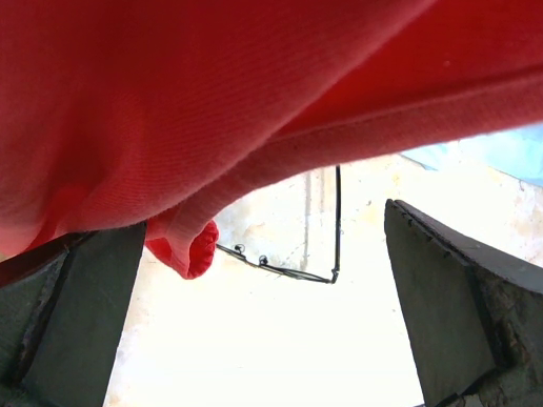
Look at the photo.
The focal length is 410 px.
* **side offset from the jaws to the blue cloth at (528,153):** right: 12 inches
